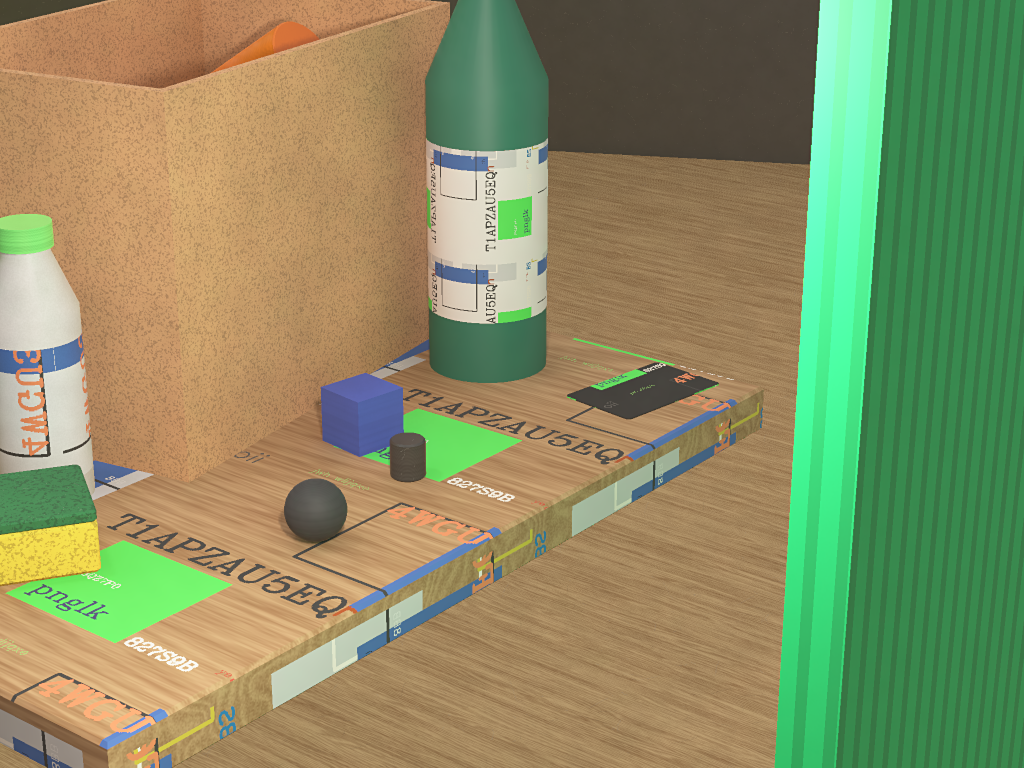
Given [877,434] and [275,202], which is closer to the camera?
[877,434]

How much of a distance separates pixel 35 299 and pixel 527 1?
361.3cm

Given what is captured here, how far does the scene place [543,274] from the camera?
119.7cm

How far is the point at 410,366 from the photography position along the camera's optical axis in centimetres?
122.5

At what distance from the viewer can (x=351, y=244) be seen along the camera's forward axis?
1165 mm

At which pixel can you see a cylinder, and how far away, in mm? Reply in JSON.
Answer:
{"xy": [407, 457], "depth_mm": 1048}

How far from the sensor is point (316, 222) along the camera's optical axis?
112.5 centimetres

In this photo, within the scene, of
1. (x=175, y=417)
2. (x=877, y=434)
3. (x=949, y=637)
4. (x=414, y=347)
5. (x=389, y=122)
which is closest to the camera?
(x=877, y=434)

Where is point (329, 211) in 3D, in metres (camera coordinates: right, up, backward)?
(-0.109, 0.103, -1.136)

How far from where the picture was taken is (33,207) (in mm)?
1043

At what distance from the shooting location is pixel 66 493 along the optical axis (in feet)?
3.14

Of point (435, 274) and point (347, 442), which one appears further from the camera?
point (435, 274)

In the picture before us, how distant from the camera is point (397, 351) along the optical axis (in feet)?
4.07

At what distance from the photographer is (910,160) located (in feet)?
1.63

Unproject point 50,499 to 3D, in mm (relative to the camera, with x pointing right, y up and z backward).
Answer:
(-232, -58, -951)

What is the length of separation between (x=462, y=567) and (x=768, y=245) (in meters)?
2.97

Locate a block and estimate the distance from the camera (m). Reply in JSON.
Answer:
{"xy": [361, 413], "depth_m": 1.080}

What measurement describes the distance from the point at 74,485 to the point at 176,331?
0.349ft

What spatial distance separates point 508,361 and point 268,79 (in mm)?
248
